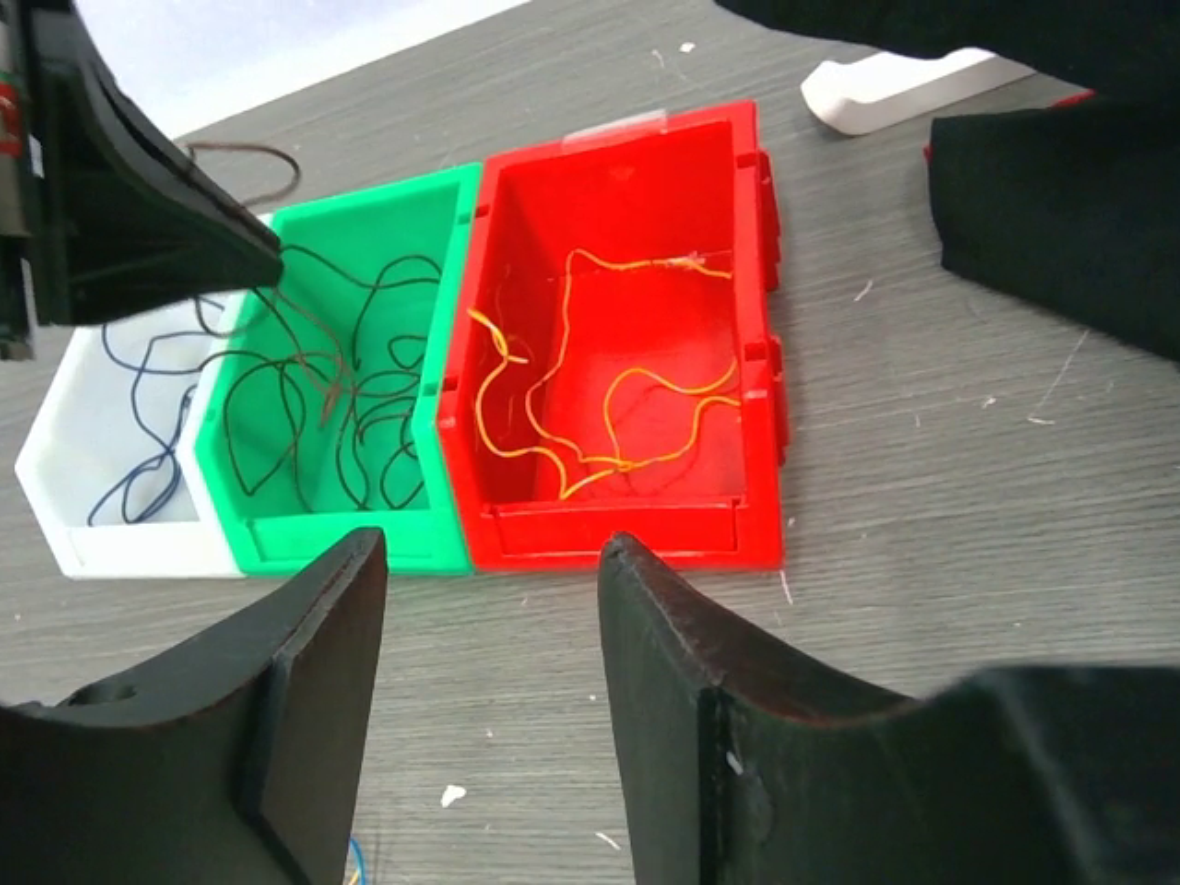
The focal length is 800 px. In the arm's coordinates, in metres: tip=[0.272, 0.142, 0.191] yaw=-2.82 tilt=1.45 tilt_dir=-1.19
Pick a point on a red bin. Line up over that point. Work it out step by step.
Red bin: pixel (760, 388)
Spot straight below the gripper: (698, 743)
Gap right in the picture ≈ 0.049 m
Gap up in the picture ≈ 0.091 m
Picture right, in the arm's axes = (cos(yaw), sin(yaw)) = (cos(-2.82), sin(-2.82)) = (-0.949, -0.316)
Picture up, in the arm's axes = (-sin(yaw), cos(yaw)) = (0.316, -0.949)
Move = gap right × picture right + gap up × picture up = 0.049 × (-0.949, -0.316) + 0.091 × (0.316, -0.949) = (-0.018, -0.102) m
New position = tip + move = (0.272, 0.142) + (-0.018, -0.102) = (0.254, 0.040) m
Length of the move = √((-0.018)² + (-0.102)²) = 0.104 m
Lined up before moving (within 0.02 m)? 0.104 ≥ 0.02, so no
